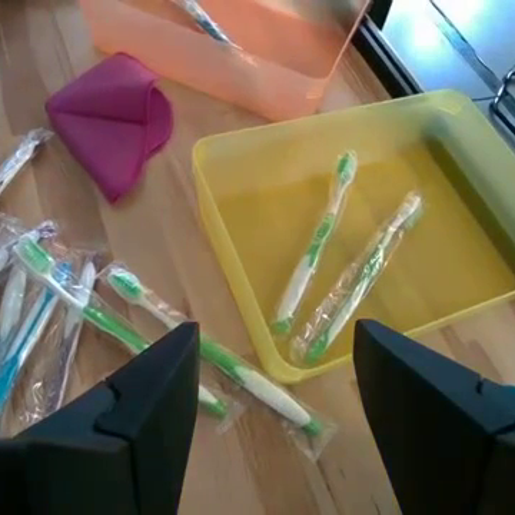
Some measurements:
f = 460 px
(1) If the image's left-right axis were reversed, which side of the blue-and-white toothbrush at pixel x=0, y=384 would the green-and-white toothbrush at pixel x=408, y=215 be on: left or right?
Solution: Left
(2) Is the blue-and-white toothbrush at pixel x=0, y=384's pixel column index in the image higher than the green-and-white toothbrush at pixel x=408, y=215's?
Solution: No
